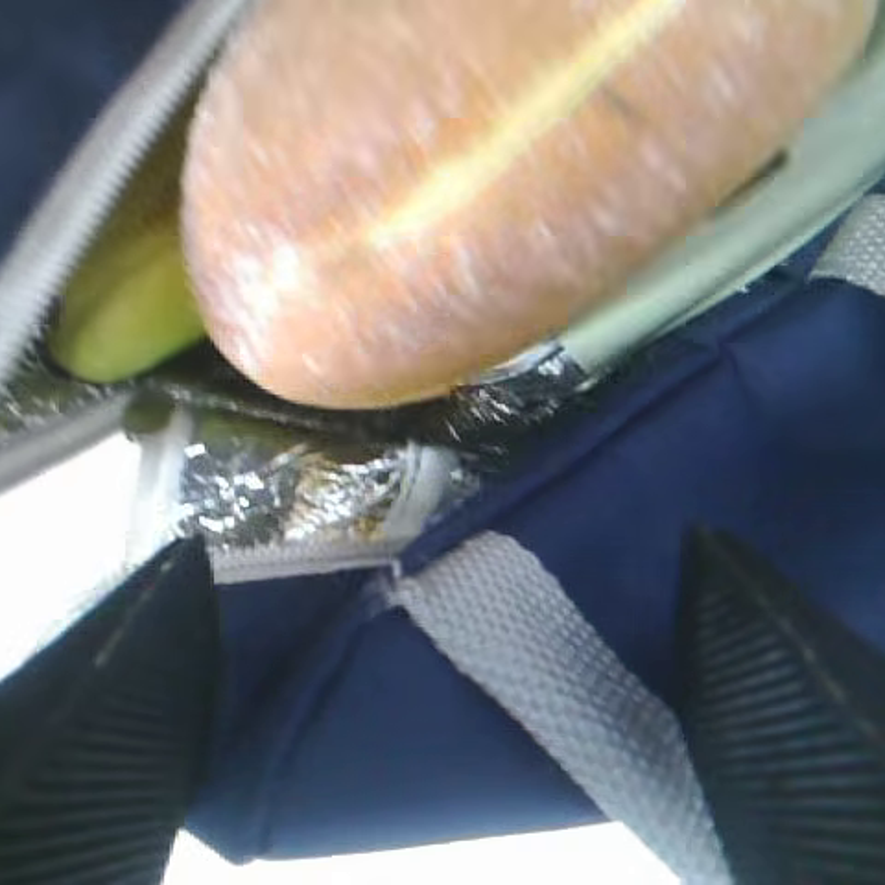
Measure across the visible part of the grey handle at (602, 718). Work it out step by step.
Actual size ≈ 4.5 cm
Edge pixels: (442, 558), (716, 832)
Size in pixels = √((716 - 442)² + (832 - 558)²) = 387 px
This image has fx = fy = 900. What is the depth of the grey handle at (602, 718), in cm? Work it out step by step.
Depth = focal length · actual size / size in pixels = 900 · 4.5 / 387 = 10.5 cm
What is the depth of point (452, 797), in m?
0.103
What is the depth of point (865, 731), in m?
0.075
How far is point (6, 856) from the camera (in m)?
0.063
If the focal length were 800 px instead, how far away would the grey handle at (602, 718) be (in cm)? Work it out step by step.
Depth = focal length · actual size / size in pixels = 800 · 4.5 / 387 = 9.3 cm
